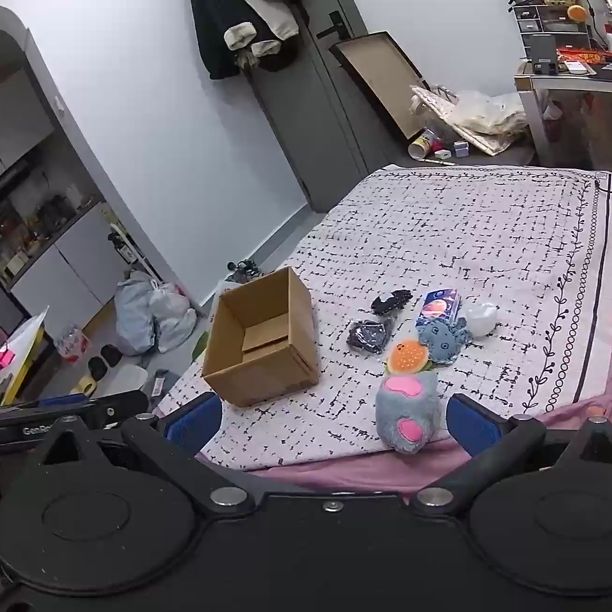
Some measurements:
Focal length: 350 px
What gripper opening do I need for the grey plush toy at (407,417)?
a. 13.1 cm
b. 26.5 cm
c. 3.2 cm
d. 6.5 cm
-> d
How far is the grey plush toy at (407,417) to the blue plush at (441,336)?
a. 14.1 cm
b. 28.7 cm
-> a
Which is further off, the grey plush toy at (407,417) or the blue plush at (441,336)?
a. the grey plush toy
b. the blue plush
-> b
